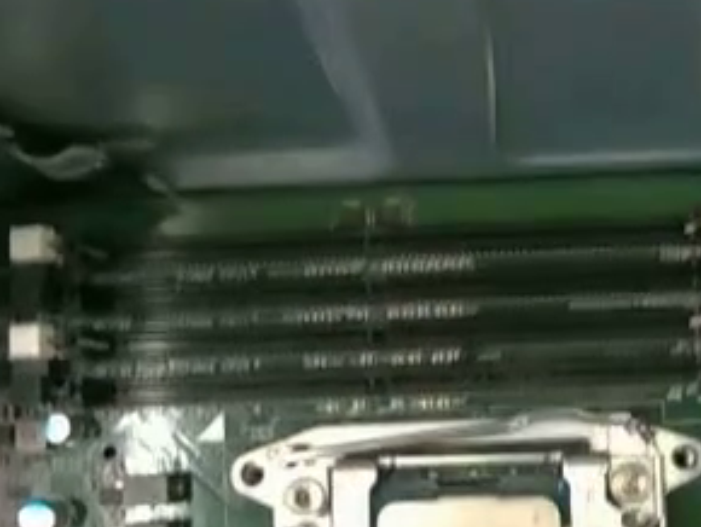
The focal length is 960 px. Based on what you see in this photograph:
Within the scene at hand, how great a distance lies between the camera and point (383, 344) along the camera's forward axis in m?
0.210

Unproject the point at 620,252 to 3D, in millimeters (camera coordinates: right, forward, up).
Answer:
(58, 205, 3)

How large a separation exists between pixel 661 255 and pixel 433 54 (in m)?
0.077

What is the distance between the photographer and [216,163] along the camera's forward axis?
0.698 ft

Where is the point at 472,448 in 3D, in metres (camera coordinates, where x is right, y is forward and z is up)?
(0.026, 0.201, -0.039)

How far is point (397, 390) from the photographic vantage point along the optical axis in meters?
0.208

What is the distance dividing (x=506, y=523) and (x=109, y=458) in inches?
3.48

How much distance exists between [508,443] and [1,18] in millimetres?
120

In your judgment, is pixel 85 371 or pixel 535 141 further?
pixel 85 371

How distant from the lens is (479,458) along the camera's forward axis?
0.199m

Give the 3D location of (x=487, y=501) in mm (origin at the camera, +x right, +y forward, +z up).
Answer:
(28, 194, -49)

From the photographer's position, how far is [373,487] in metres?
0.201

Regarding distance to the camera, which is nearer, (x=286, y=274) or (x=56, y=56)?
(x=56, y=56)

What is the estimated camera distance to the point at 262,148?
204mm

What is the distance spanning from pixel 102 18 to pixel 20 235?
0.074m

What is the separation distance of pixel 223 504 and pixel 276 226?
2.45 inches

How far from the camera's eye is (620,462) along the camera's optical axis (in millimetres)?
194

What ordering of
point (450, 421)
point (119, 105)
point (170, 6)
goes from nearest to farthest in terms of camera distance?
point (170, 6), point (119, 105), point (450, 421)

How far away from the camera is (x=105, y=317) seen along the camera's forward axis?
0.720ft

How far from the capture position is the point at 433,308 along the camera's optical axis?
0.210 meters

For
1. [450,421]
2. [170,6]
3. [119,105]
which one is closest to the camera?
[170,6]

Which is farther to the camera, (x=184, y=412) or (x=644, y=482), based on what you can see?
(x=184, y=412)

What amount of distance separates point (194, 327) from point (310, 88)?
0.068 meters
